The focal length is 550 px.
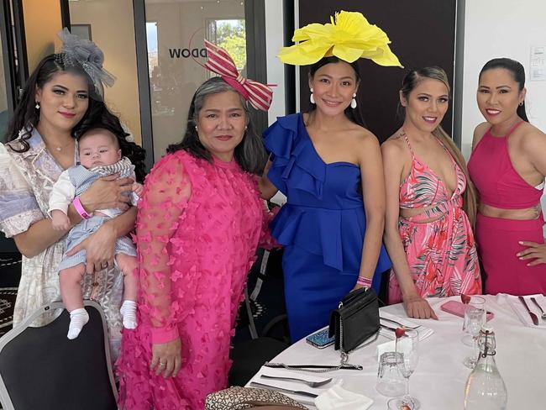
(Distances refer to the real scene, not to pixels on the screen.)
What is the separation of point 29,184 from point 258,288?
2017mm

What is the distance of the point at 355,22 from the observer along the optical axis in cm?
211

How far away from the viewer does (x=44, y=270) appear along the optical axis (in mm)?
1917

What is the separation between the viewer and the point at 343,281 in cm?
231

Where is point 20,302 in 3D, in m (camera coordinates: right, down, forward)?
(-0.88, 0.34, 1.91)

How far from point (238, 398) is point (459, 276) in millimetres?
1434

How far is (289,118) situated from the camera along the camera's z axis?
2.37m

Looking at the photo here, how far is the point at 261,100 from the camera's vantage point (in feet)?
7.10

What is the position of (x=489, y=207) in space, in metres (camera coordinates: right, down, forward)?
(0.99, 0.01, 2.50)

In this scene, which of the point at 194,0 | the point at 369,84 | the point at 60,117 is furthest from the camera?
the point at 194,0

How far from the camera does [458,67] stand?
4.14 m

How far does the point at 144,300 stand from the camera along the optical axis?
1.93 metres

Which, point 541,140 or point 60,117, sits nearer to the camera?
point 60,117

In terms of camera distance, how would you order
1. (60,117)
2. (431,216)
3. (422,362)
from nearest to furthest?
(422,362) < (60,117) < (431,216)

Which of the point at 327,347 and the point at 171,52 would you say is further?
the point at 171,52

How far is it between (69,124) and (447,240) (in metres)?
1.56

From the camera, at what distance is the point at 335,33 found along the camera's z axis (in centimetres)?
210

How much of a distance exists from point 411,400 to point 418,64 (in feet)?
10.2

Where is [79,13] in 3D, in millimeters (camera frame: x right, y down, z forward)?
(-2131, -2113, 6000)

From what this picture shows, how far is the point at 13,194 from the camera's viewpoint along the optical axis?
1844 millimetres

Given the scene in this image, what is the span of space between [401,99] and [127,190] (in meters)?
1.26

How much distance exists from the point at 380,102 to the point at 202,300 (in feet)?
8.53

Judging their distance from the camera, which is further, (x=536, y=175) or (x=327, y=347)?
(x=536, y=175)
